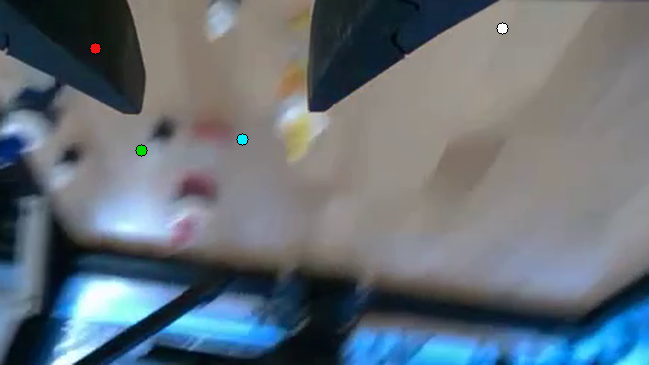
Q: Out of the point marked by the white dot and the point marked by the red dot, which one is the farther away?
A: point marked by the white dot
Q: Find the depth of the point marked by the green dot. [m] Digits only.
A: 0.480
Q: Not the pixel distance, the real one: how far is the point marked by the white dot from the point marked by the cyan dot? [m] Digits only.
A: 0.244
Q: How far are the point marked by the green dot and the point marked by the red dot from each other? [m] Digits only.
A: 0.434
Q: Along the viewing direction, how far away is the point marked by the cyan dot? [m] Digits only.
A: 0.452
